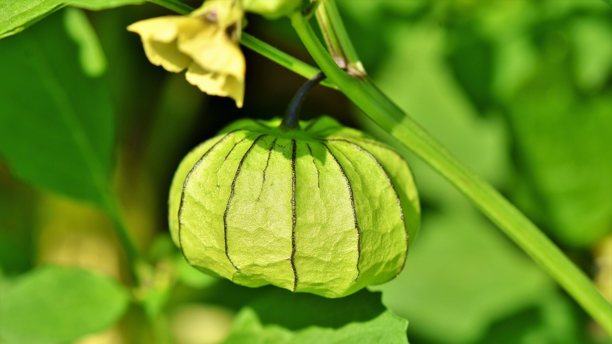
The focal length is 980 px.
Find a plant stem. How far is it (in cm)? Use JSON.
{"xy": [283, 58], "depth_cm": 12.9}
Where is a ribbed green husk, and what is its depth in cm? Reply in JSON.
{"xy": [295, 208], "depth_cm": 13.1}
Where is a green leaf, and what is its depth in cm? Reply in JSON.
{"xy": [317, 320], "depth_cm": 15.4}
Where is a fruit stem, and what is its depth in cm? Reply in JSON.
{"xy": [297, 103], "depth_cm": 14.0}
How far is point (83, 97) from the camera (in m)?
0.184
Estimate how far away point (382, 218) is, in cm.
13.7
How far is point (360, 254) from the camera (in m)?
0.134
